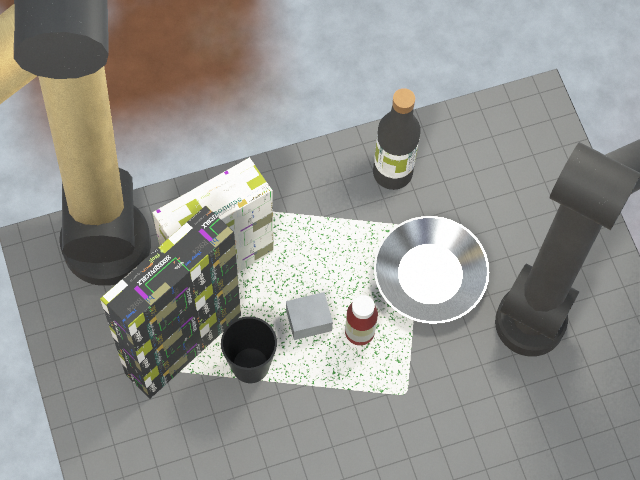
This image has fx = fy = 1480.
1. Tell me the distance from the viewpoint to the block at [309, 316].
2.08m
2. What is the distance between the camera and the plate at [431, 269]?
2.15m
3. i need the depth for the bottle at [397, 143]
2.06m
